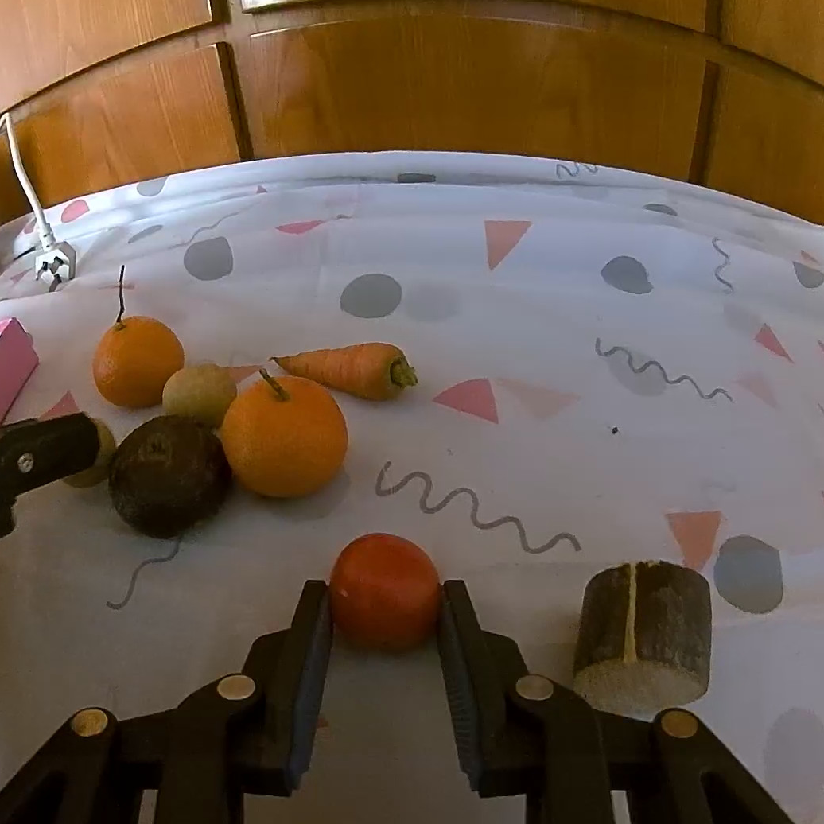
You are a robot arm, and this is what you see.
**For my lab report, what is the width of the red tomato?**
27 mm.

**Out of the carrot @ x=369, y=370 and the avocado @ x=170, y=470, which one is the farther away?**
The carrot.

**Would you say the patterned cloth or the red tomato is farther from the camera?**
The patterned cloth.

